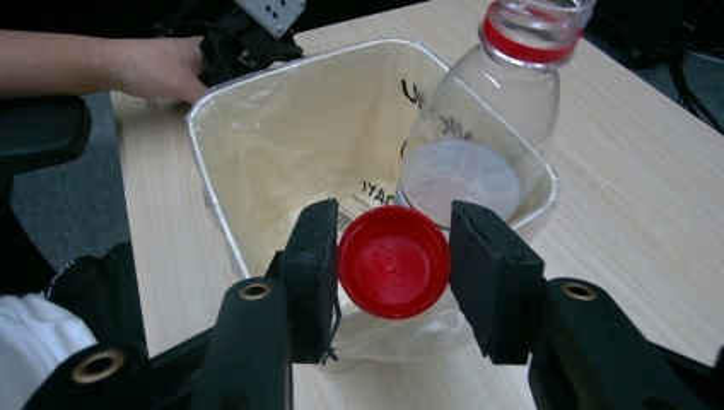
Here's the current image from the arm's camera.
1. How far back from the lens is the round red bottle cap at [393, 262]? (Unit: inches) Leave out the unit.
4.0
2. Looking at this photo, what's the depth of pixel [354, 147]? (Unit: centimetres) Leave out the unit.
31.1
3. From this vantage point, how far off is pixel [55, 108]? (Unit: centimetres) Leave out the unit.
33.3
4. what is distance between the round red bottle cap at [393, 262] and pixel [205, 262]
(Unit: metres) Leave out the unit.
0.254
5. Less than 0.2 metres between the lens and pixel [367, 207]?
nope
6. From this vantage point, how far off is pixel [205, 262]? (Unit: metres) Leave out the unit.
0.311
